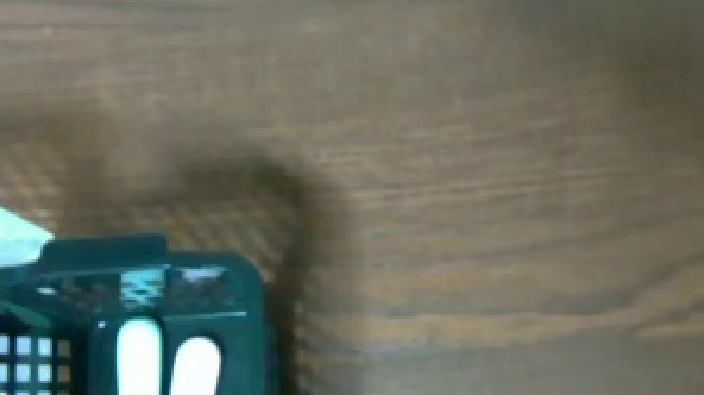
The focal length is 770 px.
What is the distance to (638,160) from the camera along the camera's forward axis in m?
0.393

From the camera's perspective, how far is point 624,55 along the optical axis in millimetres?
408

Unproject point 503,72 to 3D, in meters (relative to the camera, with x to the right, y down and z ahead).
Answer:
(0.083, -0.068, 0.417)

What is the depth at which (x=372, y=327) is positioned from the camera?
0.396 metres

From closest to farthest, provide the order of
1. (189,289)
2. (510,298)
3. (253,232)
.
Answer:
(189,289)
(510,298)
(253,232)

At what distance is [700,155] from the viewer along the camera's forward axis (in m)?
0.387

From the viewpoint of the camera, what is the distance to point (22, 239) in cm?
39.7

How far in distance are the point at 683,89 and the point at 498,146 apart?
0.104m

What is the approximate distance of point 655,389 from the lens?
0.364 metres

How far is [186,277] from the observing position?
34.0cm

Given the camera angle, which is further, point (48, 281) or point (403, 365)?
point (403, 365)

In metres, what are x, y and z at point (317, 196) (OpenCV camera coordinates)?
(-0.017, 0.000, 0.418)

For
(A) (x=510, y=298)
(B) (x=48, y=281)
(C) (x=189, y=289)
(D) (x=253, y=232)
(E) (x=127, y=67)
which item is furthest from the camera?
(E) (x=127, y=67)

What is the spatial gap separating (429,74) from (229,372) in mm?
188

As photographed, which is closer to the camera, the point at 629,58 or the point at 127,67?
the point at 629,58

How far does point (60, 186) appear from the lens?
17.47 inches

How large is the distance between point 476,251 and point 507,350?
0.176 feet

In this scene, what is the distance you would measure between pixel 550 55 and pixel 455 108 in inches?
2.34

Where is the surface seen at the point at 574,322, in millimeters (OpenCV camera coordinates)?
(113, 63, 378)

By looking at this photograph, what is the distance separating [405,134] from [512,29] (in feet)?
0.272

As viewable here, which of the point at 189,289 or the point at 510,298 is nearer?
the point at 189,289

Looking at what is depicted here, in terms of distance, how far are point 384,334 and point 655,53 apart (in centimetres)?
20.9

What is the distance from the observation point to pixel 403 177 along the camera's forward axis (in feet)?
1.352
